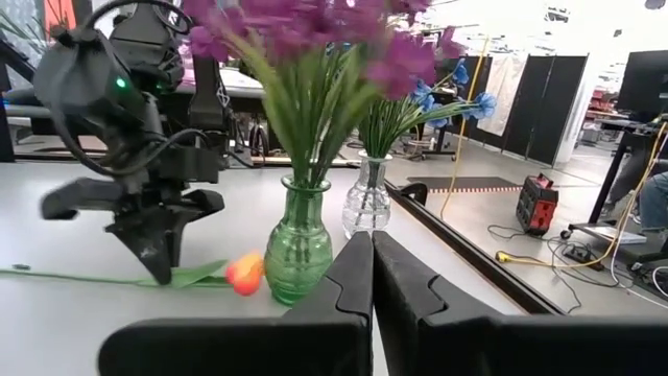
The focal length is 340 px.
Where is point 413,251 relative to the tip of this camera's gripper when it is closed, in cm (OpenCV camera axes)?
(9.9, 7.6, 39.7)

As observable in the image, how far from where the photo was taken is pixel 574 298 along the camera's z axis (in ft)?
7.12

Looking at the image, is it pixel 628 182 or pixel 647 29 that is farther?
pixel 647 29

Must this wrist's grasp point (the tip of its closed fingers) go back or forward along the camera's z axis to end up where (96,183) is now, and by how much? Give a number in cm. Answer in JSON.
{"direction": "forward", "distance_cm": 16.8}

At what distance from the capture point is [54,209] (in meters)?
0.27

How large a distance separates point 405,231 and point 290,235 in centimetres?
28.5

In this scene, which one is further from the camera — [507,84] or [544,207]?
[507,84]

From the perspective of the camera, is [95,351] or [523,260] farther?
[523,260]

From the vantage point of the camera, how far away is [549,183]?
10.288 ft

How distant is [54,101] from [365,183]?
35.1 centimetres

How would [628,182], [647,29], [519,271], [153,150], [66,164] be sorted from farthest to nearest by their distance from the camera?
1. [647,29]
2. [628,182]
3. [519,271]
4. [66,164]
5. [153,150]

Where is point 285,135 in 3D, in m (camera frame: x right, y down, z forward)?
(-0.049, -0.047, 0.304)

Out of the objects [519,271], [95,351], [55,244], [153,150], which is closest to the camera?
[95,351]

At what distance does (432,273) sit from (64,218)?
32.9cm

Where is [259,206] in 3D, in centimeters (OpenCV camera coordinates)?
(-13.8, 3.1, 57.9)

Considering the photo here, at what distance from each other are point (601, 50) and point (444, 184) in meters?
3.14

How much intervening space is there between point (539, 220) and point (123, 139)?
11.117 feet

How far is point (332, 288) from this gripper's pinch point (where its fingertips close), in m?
0.04

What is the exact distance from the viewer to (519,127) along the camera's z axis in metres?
5.51

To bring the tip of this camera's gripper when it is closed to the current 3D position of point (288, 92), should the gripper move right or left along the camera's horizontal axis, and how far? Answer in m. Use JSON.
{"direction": "left", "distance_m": 0.053}

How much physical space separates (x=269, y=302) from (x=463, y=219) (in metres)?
3.10

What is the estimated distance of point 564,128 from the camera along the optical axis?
200.02 inches

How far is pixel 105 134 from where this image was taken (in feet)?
1.02

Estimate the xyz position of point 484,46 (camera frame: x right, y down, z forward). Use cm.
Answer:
(219.9, -215.1, 512.1)

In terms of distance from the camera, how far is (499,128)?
5.64 metres

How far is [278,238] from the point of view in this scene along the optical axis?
33.6 cm

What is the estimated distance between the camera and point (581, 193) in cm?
431.8
